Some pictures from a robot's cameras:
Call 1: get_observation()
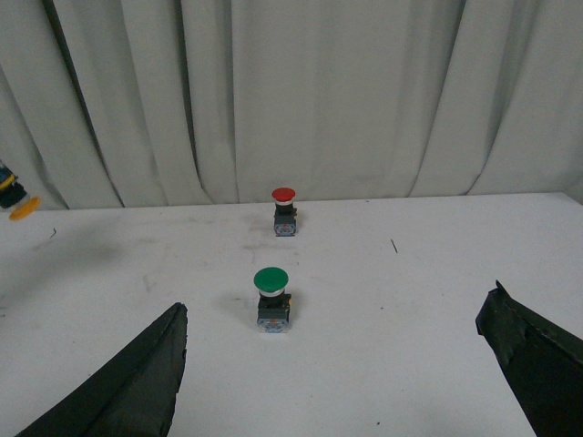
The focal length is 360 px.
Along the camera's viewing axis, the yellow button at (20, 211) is 41 centimetres out.
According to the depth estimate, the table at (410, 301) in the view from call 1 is 47 centimetres from the camera.
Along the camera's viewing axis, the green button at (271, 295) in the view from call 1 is 39 centimetres out.
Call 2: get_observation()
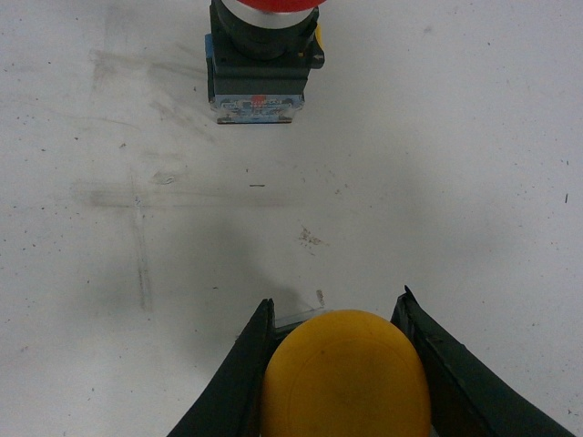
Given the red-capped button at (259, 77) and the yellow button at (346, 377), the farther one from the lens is the red-capped button.
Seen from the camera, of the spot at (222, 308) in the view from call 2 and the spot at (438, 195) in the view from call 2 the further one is the spot at (438, 195) in the view from call 2.
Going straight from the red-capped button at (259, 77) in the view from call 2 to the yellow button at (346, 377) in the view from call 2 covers 10 centimetres.
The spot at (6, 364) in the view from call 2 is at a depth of 12 centimetres.
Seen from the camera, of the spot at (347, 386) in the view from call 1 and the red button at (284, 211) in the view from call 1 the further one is the red button at (284, 211) in the view from call 1.
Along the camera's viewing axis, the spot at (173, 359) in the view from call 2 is 13 centimetres out.
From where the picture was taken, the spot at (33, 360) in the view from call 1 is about 41 centimetres away.
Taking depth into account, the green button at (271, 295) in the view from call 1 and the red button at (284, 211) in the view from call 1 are 22 centimetres apart.
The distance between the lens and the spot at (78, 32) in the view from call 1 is 53 centimetres.
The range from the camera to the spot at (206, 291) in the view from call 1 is 50 centimetres.
